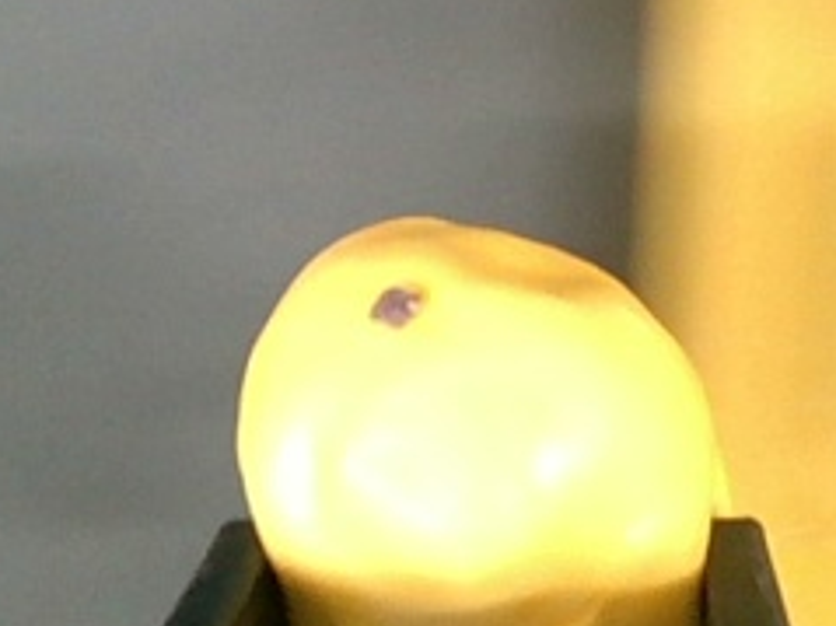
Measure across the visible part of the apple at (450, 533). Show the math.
Real span ≈ 4.7 cm
Opposite edges: (260, 533), (708, 533)
Apparent span = 708 - 260 = 448 px
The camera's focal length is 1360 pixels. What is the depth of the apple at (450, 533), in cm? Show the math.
Distance = focal length * real span / apparent span = 1360 * 4.7 / 448 = 14.3 cm
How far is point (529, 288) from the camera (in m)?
0.142
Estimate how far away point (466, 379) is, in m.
0.135
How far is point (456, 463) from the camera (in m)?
0.133
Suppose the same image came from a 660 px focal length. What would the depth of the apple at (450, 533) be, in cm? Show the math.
Distance = focal length * real span / apparent span = 660 * 4.7 / 448 = 6.9 cm
